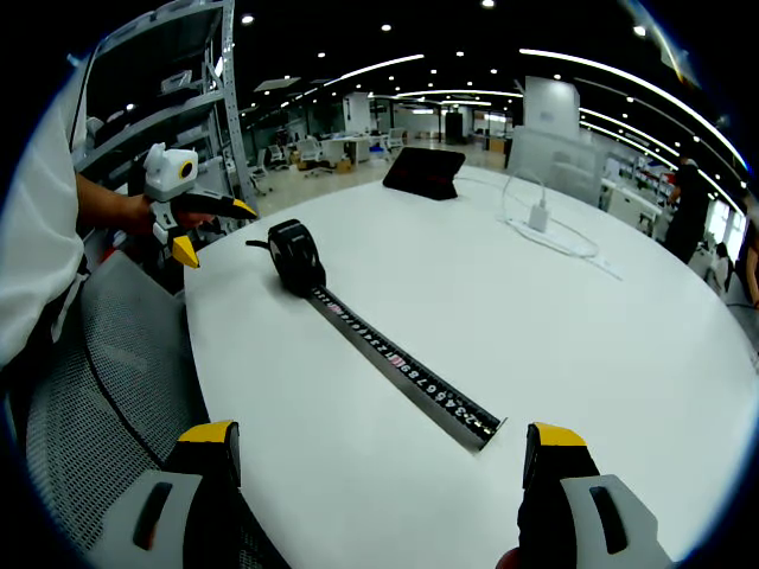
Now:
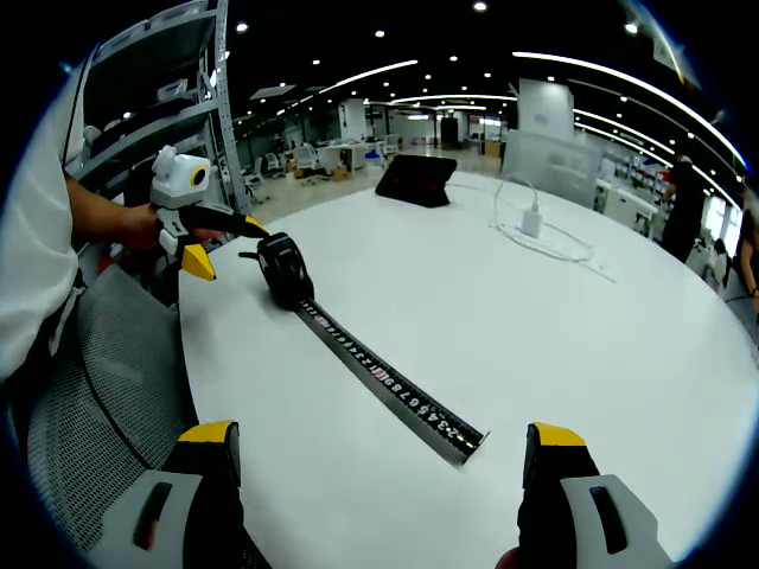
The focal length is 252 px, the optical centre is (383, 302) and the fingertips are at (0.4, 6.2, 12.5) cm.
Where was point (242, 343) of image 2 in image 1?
[252, 330]
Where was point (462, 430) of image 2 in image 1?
[479, 416]
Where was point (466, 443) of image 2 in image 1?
[483, 430]
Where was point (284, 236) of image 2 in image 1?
[296, 223]
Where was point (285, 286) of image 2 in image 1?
[296, 273]
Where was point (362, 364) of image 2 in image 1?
[377, 351]
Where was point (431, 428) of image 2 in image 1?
[448, 414]
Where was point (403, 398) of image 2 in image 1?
[421, 385]
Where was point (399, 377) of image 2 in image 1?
[415, 364]
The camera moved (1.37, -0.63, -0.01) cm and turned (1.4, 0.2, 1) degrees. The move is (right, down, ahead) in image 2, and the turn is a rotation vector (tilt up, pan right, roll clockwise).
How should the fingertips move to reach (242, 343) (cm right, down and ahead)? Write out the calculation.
In image 1: (252, 330)
Lens distortion: too large to triangulate
Depth ≈ 24.5 cm
Right of the camera ≈ -15.6 cm
Down from the camera ≈ 4.5 cm
Offset = (right, down, depth) − fingertips = (-15.6, 4.5, 24.5) − (0.4, 6.2, 12.5) = (-16.0, -1.7, 12.0) cm
Between the fingers? no
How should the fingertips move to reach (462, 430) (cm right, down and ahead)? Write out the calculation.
In image 1: (479, 416)
Lens distortion: too large to triangulate
Depth ≈ 15.9 cm
Right of the camera ≈ 5.7 cm
Down from the camera ≈ 9.2 cm
Offset = (right, down, depth) − fingertips = (5.7, 9.2, 15.9) − (0.4, 6.2, 12.5) = (5.3, 3.0, 3.4) cm
Between the fingers? no
